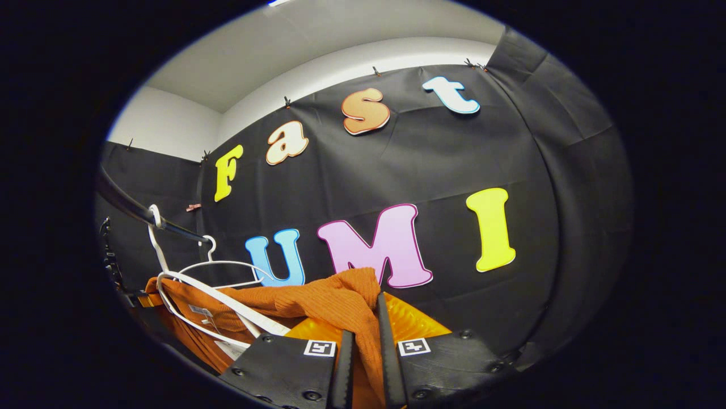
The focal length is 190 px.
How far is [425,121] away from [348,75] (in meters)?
0.933

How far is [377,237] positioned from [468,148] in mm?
478

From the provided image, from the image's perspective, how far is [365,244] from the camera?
0.579m

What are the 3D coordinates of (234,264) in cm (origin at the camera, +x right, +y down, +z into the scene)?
(-67.7, 32.7, 72.4)

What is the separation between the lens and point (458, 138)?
1.801 feet

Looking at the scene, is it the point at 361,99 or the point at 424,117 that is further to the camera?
the point at 361,99

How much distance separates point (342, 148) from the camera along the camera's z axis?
2.168 feet

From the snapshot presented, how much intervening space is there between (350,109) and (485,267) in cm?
86.6

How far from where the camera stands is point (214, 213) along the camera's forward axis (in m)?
0.782

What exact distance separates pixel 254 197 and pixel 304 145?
0.354 meters

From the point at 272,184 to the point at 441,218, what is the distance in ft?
2.256

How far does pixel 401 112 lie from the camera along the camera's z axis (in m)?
0.619

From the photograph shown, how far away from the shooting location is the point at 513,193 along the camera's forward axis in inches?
18.11

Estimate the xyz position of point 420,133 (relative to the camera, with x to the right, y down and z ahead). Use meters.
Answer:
(0.208, -0.314, 0.589)

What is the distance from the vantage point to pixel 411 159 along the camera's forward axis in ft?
1.920

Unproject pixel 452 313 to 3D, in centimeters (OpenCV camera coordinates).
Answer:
(29.5, 39.4, 45.6)

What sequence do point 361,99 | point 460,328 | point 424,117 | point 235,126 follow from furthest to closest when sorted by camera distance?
point 235,126 → point 361,99 → point 424,117 → point 460,328

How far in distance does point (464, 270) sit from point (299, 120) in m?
0.986

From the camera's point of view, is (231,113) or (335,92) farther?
(231,113)

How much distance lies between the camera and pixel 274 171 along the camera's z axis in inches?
28.53

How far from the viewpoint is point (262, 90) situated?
53.95 inches

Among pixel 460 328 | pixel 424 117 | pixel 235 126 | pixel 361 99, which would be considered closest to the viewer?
pixel 460 328

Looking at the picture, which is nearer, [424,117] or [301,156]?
[424,117]
